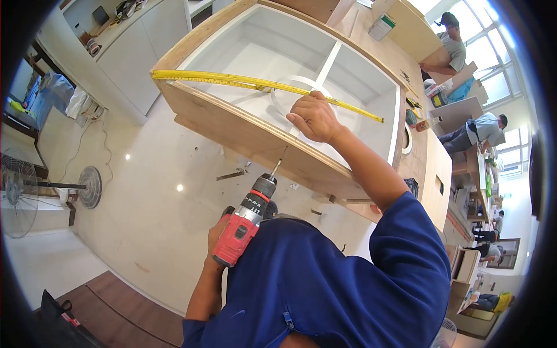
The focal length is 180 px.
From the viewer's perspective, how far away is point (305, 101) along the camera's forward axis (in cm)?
37.5

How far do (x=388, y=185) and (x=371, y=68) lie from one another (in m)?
0.488

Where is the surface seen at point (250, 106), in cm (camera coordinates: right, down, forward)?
(-7.4, -23.9, 58.5)

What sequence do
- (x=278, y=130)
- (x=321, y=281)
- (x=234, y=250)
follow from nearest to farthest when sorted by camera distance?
(x=321, y=281) → (x=234, y=250) → (x=278, y=130)

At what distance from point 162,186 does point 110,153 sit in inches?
26.27

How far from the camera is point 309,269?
240 mm

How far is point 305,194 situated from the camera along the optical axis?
1414 mm

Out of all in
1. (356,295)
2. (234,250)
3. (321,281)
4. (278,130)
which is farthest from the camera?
(278,130)

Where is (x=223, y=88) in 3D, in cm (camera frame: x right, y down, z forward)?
(-17.7, -31.7, 58.0)

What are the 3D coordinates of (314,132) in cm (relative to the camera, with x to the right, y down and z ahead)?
(8.8, -9.0, 36.0)

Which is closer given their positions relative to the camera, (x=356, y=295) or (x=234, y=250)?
(x=356, y=295)

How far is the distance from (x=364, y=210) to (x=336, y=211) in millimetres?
759

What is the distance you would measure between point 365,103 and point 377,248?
69.0 cm

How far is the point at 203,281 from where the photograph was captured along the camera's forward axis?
0.341 metres

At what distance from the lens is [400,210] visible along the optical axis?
25.4 cm

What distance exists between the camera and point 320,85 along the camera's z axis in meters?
0.407

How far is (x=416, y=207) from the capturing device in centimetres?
23.6

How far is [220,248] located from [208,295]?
162 millimetres

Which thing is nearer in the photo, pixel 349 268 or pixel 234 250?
pixel 349 268

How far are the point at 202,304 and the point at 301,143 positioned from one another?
439 mm

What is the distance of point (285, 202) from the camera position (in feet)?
4.639

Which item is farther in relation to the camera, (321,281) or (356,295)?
(321,281)

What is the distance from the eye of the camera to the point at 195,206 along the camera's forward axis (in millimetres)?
1245
